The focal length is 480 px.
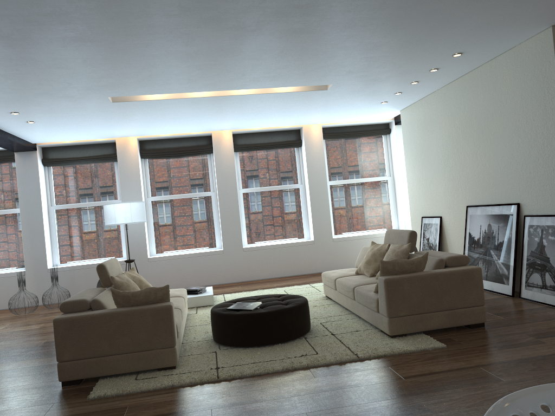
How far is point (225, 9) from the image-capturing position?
3930 mm

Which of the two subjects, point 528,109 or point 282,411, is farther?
point 528,109

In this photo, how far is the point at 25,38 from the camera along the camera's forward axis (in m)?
4.12

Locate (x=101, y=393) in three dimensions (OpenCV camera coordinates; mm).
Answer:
(-1379, 1451, 3758)

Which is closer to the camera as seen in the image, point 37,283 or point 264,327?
point 264,327

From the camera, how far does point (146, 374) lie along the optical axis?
415 cm

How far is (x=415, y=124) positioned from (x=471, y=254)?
2701mm

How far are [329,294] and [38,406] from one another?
396 centimetres

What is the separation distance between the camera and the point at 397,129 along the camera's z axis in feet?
33.1

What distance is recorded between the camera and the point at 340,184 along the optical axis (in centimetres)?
1021

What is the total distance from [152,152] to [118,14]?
19.1 ft

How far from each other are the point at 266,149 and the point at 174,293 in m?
4.53

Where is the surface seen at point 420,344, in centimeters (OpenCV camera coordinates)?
(127, 121, 426)

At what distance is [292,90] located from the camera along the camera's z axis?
6860mm

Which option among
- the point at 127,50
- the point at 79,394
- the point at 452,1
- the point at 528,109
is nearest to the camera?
the point at 79,394

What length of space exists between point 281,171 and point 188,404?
23.1 ft

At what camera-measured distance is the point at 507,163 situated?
6043 mm

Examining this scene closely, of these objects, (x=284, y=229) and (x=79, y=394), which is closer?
(x=79, y=394)

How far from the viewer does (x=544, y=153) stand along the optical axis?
17.6 feet

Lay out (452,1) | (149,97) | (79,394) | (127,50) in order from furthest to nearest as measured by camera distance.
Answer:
(149,97)
(127,50)
(452,1)
(79,394)

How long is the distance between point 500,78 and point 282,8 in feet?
11.2

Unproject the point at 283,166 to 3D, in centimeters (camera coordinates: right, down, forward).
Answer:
(12, -88, 1008)

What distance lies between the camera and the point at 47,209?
932 centimetres
